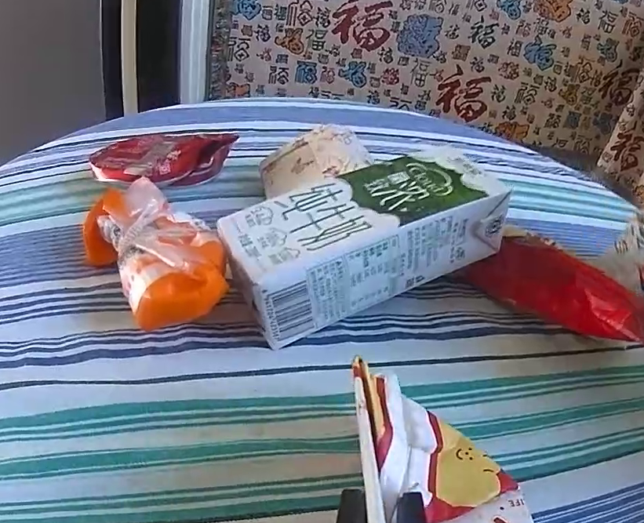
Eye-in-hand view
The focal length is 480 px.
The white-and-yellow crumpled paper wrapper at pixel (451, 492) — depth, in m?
I'd say 0.123 m.
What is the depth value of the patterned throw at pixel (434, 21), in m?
The patterned throw at pixel (434, 21) sits about 0.870 m away.
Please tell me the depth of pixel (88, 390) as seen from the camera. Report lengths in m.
About 0.162 m from the camera.
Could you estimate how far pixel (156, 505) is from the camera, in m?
Approximately 0.129 m.
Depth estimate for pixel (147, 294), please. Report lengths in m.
Somewhere near 0.165 m.
